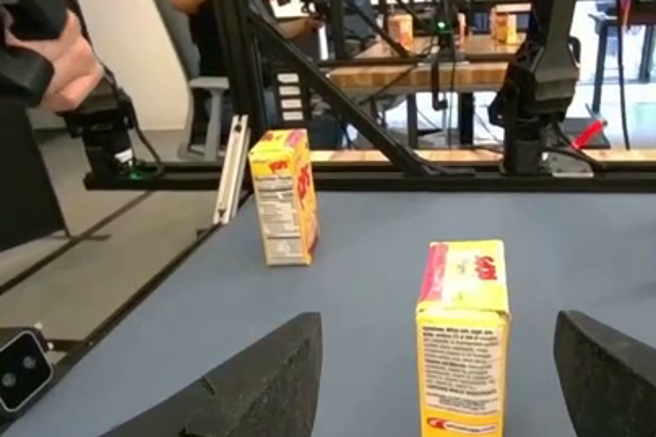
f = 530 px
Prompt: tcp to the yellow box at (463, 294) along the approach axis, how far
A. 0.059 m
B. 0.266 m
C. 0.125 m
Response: C

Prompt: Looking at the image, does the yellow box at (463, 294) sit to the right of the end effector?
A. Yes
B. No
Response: A

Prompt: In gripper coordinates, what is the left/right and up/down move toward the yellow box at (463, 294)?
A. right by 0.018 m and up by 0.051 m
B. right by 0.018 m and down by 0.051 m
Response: B

